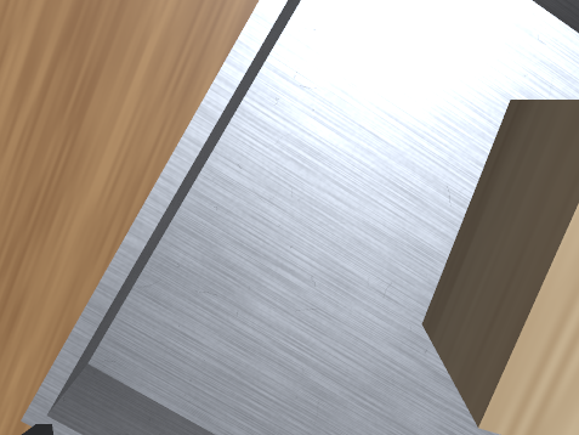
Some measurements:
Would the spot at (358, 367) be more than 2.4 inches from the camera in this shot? yes
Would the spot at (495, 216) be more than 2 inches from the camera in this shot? yes
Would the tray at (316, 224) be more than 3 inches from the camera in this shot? yes
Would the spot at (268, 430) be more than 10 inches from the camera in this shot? no
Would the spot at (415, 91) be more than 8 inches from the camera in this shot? no
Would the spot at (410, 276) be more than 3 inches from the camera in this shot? yes
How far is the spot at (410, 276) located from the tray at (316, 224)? approx. 0.9 inches
